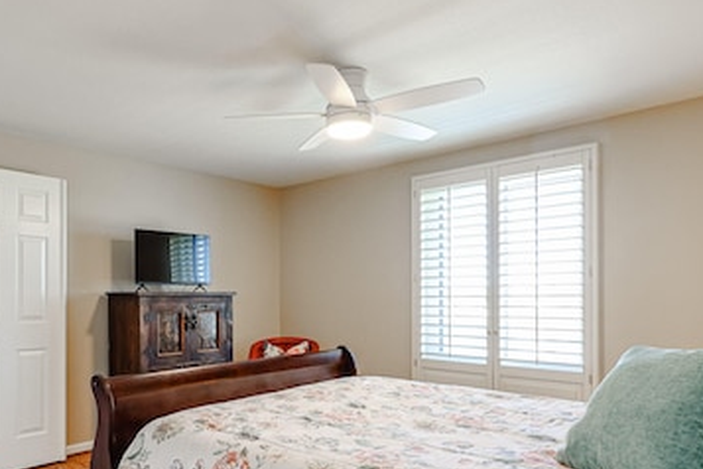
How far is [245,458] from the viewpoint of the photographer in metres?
1.48

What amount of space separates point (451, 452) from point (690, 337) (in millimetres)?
2630

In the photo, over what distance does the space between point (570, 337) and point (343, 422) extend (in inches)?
96.6

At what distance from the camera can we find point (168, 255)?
421 cm

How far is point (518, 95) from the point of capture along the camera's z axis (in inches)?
136

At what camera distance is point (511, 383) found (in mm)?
4047

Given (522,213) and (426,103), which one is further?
(522,213)

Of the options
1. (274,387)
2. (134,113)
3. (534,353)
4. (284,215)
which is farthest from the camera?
(284,215)

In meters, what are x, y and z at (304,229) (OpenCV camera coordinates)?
(-0.53, -0.03, 5.45)

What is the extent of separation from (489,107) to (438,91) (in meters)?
1.14

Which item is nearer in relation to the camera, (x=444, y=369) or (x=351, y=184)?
(x=444, y=369)

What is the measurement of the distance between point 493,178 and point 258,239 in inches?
93.0

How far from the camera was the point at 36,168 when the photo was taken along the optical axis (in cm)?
366

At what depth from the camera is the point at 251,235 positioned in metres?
5.34

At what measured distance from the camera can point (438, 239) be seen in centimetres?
452

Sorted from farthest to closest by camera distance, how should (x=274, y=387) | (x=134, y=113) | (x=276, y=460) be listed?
(x=134, y=113)
(x=274, y=387)
(x=276, y=460)

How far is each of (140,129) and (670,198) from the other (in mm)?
3484

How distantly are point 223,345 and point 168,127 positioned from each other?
1920 mm

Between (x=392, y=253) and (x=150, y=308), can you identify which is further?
(x=392, y=253)

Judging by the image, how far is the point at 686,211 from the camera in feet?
12.0

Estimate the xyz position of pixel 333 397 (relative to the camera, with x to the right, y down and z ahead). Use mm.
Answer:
(-91, 766, 2382)

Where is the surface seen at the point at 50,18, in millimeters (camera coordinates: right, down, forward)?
(-1315, -935, 2187)

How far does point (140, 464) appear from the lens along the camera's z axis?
1664 millimetres
